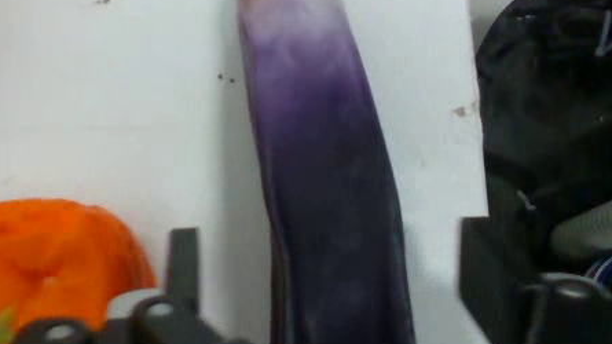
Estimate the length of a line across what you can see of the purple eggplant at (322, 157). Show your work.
Real size ≈ 3.2 cm
Endpoints: (260, 165), (386, 149)
Size in pixels = √((386 - 260)² + (165 - 149)²) = 127 px
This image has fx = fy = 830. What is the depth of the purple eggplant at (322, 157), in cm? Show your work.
Depth = focal length × real size / size in pixels = 830 × 3.2 / 127 = 20.9 cm
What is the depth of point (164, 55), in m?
0.243
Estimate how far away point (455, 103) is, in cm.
23.6
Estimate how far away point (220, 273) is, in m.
0.229
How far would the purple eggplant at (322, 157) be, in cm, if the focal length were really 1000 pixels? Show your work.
Depth = focal length × real size / size in pixels = 1000 × 3.2 / 127 = 25.2 cm
